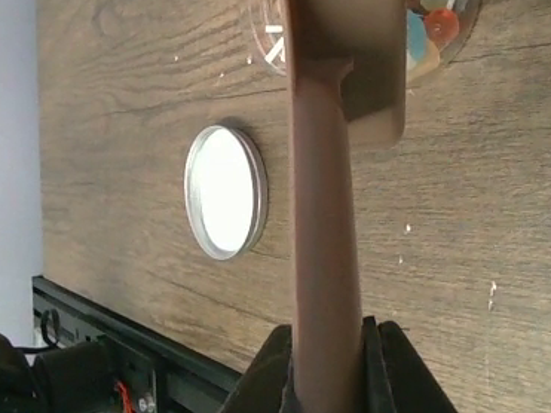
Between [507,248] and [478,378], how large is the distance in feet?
0.186

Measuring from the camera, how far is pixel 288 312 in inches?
13.54

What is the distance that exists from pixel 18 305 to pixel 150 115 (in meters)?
0.453

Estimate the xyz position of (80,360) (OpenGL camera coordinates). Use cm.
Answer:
(-16.5, -13.0, -52.7)

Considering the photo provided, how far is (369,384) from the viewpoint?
76 mm

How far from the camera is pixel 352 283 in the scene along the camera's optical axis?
8.3cm

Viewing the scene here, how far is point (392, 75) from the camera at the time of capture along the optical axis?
115mm

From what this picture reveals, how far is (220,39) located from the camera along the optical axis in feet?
1.248

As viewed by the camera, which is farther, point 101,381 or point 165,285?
point 101,381

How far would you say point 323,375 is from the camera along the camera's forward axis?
7.7 cm

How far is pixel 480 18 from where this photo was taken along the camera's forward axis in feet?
0.718

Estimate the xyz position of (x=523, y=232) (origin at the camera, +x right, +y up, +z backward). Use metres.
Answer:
(0.094, -0.010, -0.214)

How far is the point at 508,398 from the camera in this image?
228 millimetres

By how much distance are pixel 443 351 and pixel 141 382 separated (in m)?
0.314

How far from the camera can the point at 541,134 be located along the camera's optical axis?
0.669 ft

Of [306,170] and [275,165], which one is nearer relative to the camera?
[306,170]

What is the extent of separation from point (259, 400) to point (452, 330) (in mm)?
196

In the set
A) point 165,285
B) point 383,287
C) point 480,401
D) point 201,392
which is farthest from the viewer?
point 165,285

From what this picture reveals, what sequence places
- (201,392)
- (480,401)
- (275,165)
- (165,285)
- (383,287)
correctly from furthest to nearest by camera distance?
(165,285) > (201,392) > (275,165) > (383,287) > (480,401)

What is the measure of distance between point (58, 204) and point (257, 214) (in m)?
0.428

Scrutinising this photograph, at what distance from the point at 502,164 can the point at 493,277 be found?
45mm

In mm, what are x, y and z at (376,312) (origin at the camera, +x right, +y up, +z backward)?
(49, -51, -284)

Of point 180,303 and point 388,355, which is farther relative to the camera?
point 180,303
